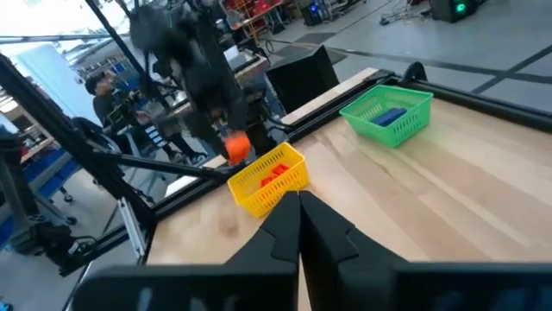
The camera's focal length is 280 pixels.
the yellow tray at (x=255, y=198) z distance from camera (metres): 0.51
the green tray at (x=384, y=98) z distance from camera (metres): 0.62
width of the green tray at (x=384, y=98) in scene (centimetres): 17
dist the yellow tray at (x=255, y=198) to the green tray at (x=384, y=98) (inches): 14
